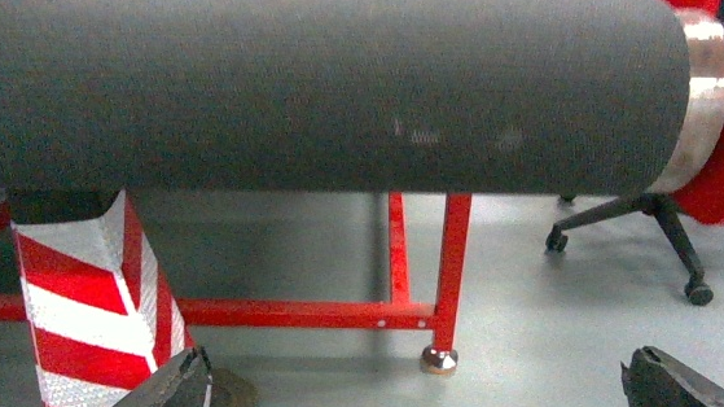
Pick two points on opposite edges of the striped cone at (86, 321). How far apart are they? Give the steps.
Actual size ≈ 19.8 cm
Edge pixels: (33, 337), (172, 297)
Size in pixels = √((172 − 33)² + (337 − 297)²) = 145 px
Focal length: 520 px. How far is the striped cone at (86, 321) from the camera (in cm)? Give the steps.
Depth = focal length × actual size ÷ size in pixels = 520 × 19.8 ÷ 145 = 71.0 cm
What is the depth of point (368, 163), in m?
0.248
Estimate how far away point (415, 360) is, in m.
1.146
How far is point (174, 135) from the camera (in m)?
0.233
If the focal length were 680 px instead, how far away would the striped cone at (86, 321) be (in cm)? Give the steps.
Depth = focal length × actual size ÷ size in pixels = 680 × 19.8 ÷ 145 = 92.9 cm
